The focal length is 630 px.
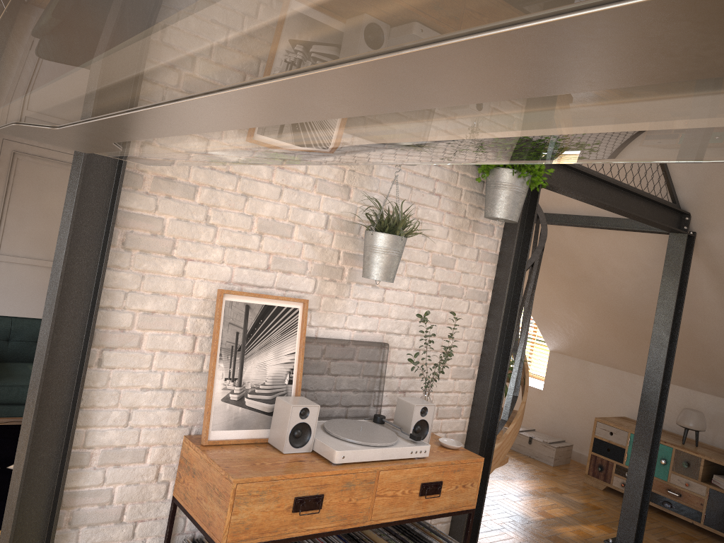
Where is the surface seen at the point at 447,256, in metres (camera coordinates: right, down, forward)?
(0.44, 0.06, 3.22)

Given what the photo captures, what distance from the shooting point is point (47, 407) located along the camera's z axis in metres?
2.08

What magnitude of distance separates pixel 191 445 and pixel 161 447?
0.13 metres

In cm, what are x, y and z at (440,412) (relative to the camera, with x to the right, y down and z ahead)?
(42, 88, 330)

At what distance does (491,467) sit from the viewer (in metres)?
3.79

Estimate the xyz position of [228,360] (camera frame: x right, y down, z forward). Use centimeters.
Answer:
(-52, 45, 242)

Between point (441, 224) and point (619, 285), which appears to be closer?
point (441, 224)

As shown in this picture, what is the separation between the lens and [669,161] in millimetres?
283

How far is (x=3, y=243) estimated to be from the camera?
242 inches

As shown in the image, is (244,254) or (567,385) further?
(567,385)

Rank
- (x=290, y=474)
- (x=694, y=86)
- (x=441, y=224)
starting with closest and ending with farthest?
(x=694, y=86) < (x=290, y=474) < (x=441, y=224)

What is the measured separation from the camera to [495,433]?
344cm

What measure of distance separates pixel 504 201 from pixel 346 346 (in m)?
1.05

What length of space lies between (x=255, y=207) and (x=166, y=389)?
78 centimetres

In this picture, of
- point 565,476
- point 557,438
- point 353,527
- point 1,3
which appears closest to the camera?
point 1,3

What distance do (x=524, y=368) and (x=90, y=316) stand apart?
3.25 metres

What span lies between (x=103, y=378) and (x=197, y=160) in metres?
1.83

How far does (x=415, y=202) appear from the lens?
2.77m

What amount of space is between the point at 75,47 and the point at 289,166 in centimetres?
234

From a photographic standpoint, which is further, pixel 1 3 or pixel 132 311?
pixel 132 311

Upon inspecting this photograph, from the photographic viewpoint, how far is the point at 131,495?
233 cm

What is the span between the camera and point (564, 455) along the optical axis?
6.55 metres

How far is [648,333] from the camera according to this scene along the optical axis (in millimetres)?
5834
